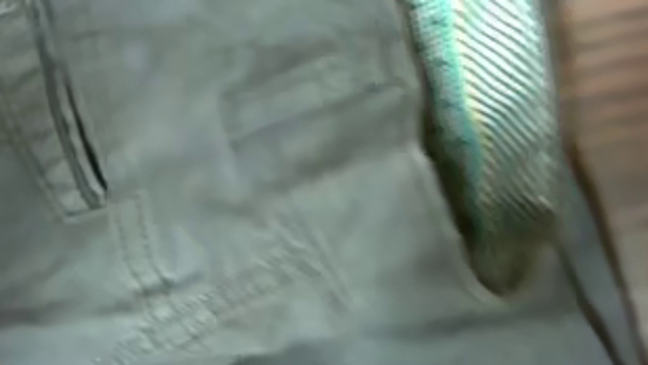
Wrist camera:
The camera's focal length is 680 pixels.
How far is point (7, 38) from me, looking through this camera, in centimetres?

About 22.5 cm from the camera.

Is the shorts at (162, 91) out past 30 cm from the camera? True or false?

False

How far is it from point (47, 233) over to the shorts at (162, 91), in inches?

approx 2.8 in

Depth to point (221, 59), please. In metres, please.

0.203 m, roughly.

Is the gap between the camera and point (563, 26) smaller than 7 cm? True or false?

False

